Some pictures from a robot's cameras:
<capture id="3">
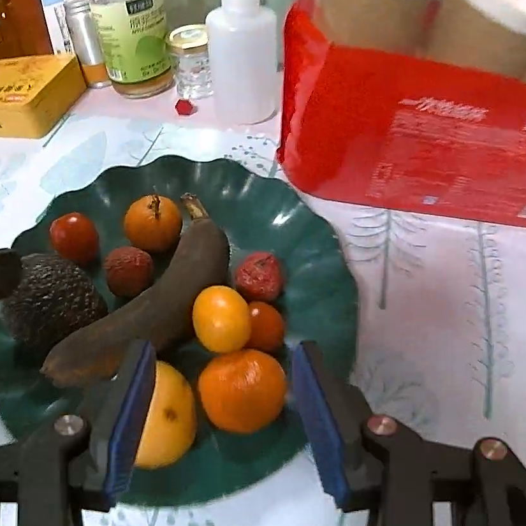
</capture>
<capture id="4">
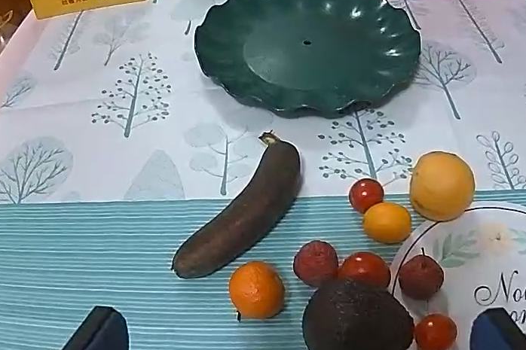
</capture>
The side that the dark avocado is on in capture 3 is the left.
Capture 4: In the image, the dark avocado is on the right.
